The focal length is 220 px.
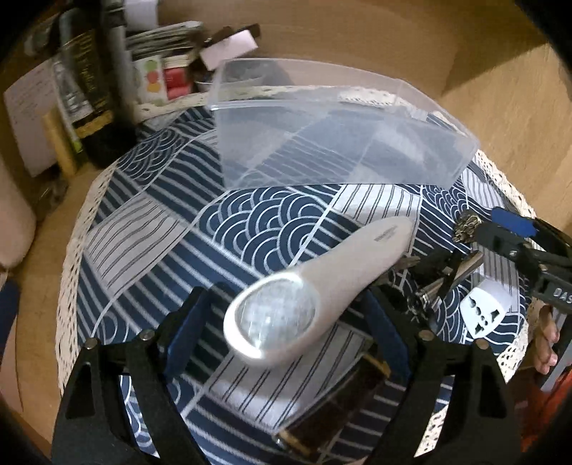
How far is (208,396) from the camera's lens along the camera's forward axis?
0.269ft

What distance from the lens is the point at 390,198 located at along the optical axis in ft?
0.59

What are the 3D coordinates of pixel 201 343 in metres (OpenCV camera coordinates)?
(-0.045, 0.060, 0.101)

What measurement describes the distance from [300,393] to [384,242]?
98 mm

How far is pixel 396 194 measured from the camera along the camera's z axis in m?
0.18

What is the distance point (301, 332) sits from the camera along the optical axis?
8.4 centimetres

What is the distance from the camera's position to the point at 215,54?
0.20 meters

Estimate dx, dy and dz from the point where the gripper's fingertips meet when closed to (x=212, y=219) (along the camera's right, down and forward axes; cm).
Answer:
(-5.1, -4.3, 1.7)

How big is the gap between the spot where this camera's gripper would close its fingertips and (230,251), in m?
0.04

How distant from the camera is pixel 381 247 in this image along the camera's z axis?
119 mm

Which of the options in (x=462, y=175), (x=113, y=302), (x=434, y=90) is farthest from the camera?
(x=434, y=90)

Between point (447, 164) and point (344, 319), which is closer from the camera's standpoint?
point (344, 319)

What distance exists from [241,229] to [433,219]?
0.564 feet

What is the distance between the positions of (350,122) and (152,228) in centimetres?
15.5

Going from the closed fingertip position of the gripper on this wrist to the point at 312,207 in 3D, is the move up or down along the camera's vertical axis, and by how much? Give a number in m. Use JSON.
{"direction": "up", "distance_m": 0.052}

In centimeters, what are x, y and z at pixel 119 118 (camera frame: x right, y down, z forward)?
(-18.2, -12.3, 16.5)

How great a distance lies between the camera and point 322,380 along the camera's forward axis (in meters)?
0.10

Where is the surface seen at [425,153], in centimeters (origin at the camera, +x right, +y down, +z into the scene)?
(12.5, -6.9, 15.9)

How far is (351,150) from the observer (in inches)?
5.88

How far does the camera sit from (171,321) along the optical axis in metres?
0.08

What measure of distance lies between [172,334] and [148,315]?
46mm

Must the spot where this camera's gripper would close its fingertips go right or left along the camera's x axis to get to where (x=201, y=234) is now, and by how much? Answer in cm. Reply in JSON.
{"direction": "left", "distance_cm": 5.6}

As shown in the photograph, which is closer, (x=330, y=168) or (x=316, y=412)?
(x=316, y=412)

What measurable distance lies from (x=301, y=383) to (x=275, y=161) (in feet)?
0.46

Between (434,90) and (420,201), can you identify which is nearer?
(420,201)

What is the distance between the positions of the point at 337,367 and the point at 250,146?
0.465ft

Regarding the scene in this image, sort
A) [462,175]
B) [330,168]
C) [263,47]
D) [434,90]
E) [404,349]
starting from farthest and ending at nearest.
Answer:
[434,90] → [263,47] → [462,175] → [330,168] → [404,349]
